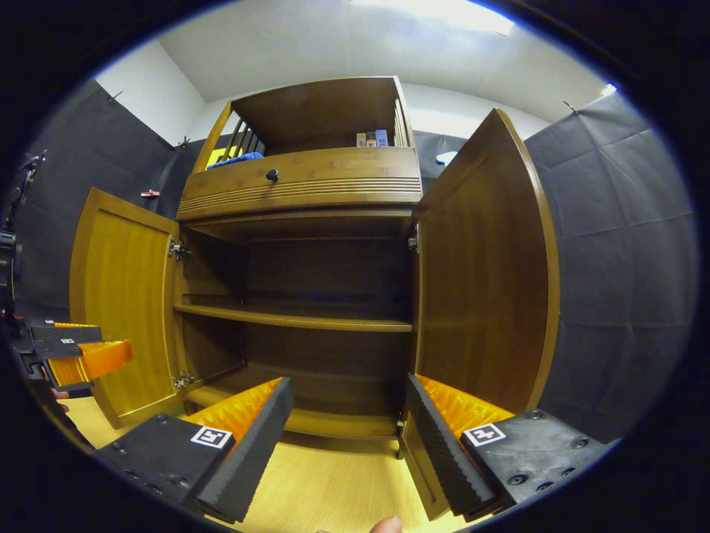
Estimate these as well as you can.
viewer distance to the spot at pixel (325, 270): 30.4 inches
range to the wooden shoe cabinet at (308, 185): 17.2 inches
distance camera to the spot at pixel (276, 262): 31.2 inches
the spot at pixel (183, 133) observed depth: 40.2 inches
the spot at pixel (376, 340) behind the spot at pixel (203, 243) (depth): 6.2 inches
